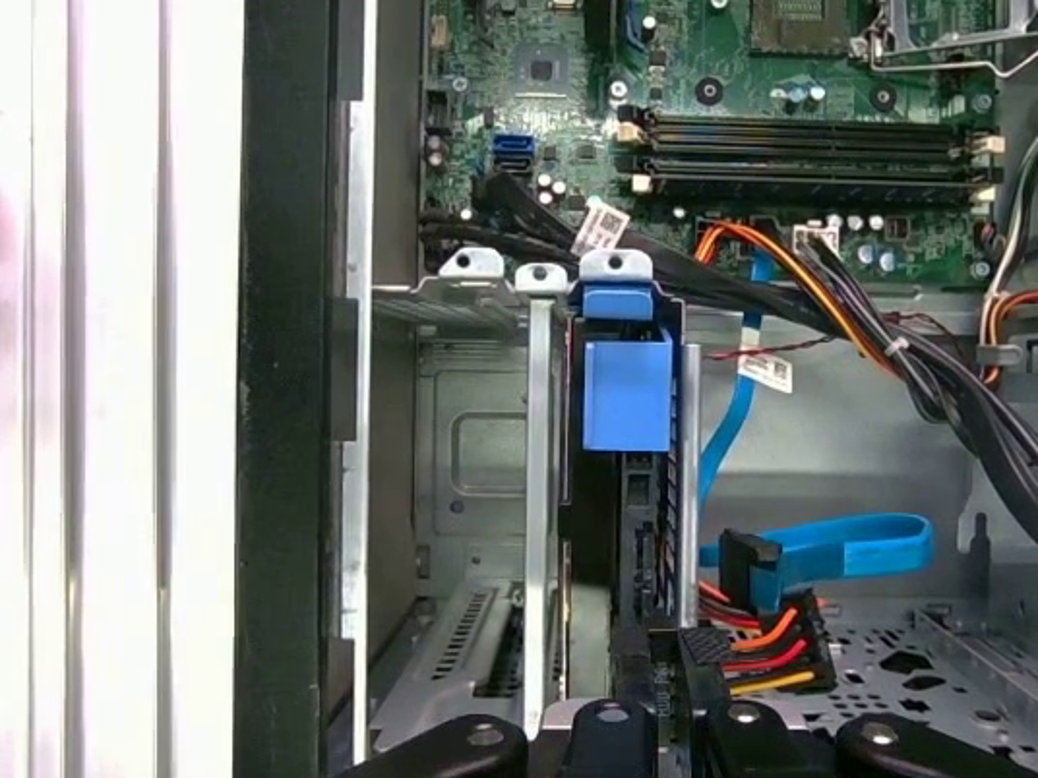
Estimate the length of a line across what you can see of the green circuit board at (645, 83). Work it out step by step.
Physical size ≈ 24.4 cm
Endpoints: (430, 79), (994, 92)
Apparent size = sqrt((994 - 430)^2 + (92 - 79)^2) = 564 px
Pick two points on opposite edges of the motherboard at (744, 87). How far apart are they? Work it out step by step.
Physical size ≈ 24.6 cm
Endpoints: (429, 84), (997, 91)
Apparent size = sqrt((997 - 429)^2 + (91 - 84)^2) = 568 px
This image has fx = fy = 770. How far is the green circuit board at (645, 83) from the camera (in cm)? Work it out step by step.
Distance = focal length * physical size / apparent size = 770 * 24.4 / 564 = 33.3 cm
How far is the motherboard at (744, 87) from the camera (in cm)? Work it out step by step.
Distance = focal length * physical size / apparent size = 770 * 24.6 / 568 = 33.3 cm
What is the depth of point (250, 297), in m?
0.17
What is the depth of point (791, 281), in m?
0.29
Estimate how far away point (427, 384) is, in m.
0.34
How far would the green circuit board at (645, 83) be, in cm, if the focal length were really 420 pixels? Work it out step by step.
Distance = focal length * physical size / apparent size = 420 * 24.4 / 564 = 18.2 cm
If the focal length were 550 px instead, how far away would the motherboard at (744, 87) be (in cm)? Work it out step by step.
Distance = focal length * physical size / apparent size = 550 * 24.6 / 568 = 23.8 cm
